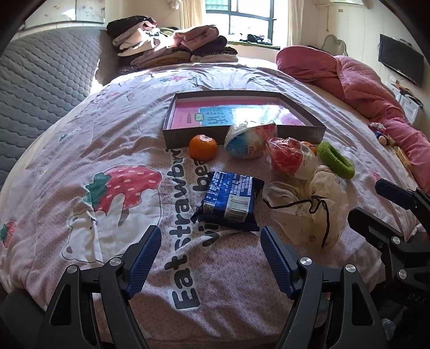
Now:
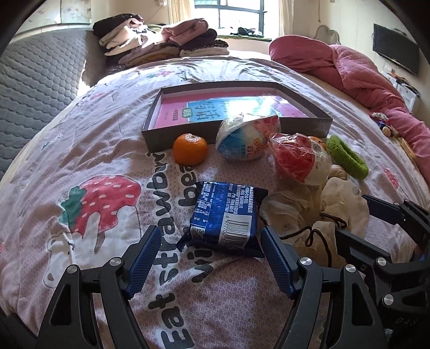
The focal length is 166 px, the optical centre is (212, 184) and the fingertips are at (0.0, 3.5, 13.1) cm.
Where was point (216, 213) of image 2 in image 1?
[223, 194]
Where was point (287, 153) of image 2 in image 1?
[281, 152]
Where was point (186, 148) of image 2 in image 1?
[200, 146]
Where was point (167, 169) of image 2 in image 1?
[184, 162]
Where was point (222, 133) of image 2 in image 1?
[230, 136]
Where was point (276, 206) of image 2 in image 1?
[276, 190]
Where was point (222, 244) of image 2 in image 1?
[227, 217]
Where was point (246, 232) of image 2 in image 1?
[246, 209]
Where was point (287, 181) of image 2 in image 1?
[281, 175]
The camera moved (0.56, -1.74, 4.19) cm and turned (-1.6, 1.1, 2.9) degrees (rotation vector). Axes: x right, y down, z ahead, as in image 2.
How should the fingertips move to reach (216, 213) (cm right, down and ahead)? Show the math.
Match in image 1: (223, 194)
Lens distortion: small
Corrected for the turn = (223, 194) rotated by (1.6, -1.1, -2.9) degrees = (220, 189)
Parallax in y = 189 − 213 = -24 px
Pixels from centre = 189 − 184 = 5 px
Depth = (focal length × move down − pixels from centre × move ahead) / parallax = (166 × (-1.74) − 5 × 4.19) / (-24) = (-288.84 − 20.95) / (-24) = -309.79 / (-24) = 12.9 cm
Right of the camera = (x − centre x) × depth / focal length = (216 − 212) × 12.9 / 166 = 0.3 cm
Down from the camera = (y − centre y) × depth / focal length = (213 − 184) × 12.9 / 166 = 2.3 cm
From the fingertips = (right, down, depth) − fingertips = (0.3, 2.3, 12.9) − (0.0, 3.5, 13.1) = (0.3, -1.2, -0.2) cm
If I closed now, would that point be between the fingertips? maybe
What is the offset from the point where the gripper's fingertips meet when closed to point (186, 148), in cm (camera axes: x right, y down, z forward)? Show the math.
Match in image 1: (200, 146)
Lens distortion: small
Corrected for the turn = (200, 146) rotated by (1.6, -1.1, -2.9) degrees = (195, 142)
Parallax in x = 195 − 186 = 9 px, too small to triangulate
Depth ≈ 17.5 cm
Right of the camera = (x − centre x) × depth / focal length = (186 − 212) × 17.5 / 166 = -2.7 cm
Down from the camera = (y − centre y) × depth / focal length = (148 − 184) × 17.5 / 166 = -3.8 cm
From the fingertips = (right, down, depth) − fingertips = (-2.7, -3.8, 17.5) − (0.0, 3.5, 13.1) = (-2.7, -7.3, 4.4) cm
If I closed now, would that point be between the fingertips? no
